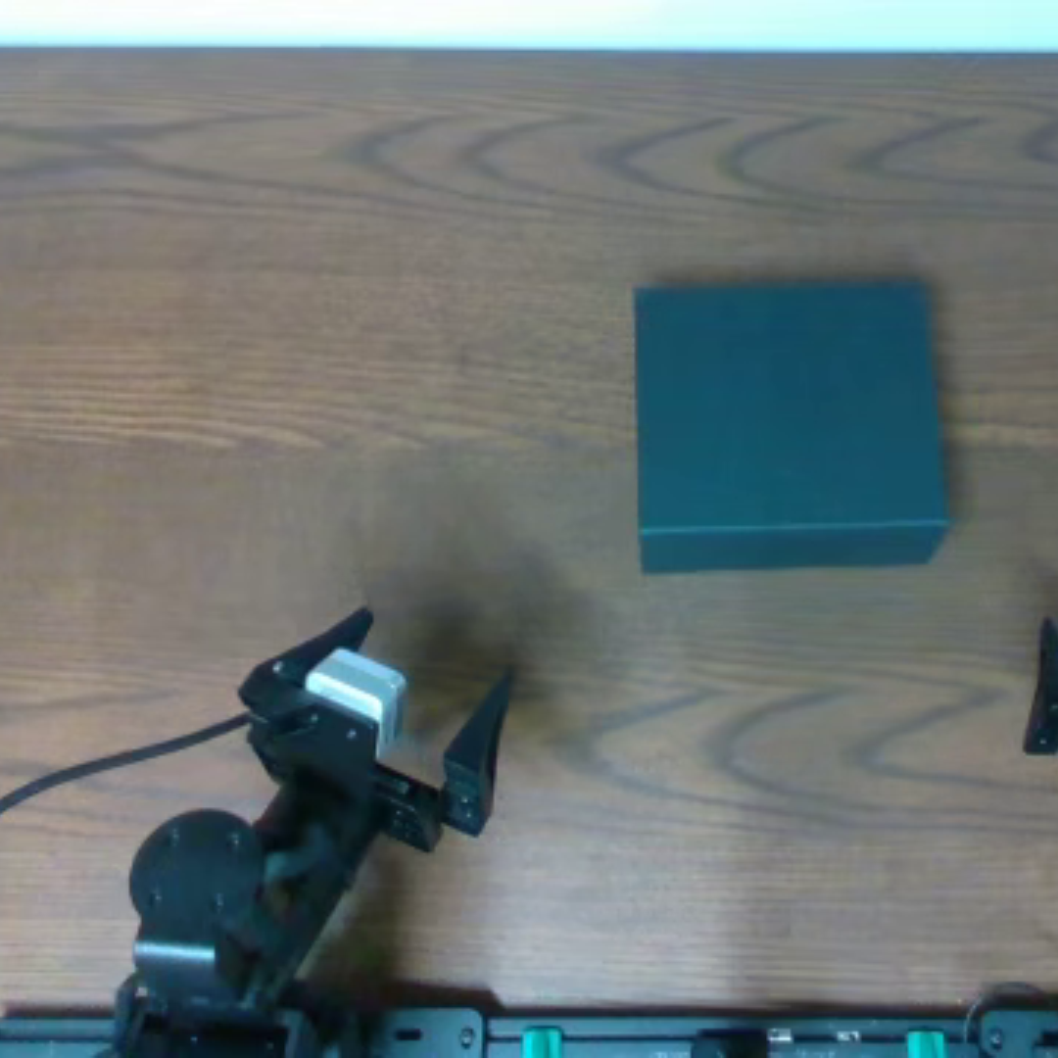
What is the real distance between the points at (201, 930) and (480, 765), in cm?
16.1
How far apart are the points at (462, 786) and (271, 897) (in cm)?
12.1
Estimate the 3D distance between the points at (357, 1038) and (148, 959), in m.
0.196
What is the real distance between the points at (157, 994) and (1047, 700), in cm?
47.4
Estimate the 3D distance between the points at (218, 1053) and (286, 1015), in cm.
3.2
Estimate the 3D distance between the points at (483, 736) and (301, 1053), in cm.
17.2
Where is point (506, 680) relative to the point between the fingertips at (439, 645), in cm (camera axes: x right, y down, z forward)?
4.1, 1.8, -1.9
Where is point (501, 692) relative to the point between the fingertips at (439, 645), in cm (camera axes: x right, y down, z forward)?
3.8, 2.3, -2.7
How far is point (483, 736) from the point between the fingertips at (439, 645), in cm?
7.6
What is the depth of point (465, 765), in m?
0.681
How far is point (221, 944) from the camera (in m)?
0.567
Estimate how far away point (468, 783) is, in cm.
68.4
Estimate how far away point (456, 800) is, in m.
0.693
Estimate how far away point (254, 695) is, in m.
0.705
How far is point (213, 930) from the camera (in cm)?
56.5
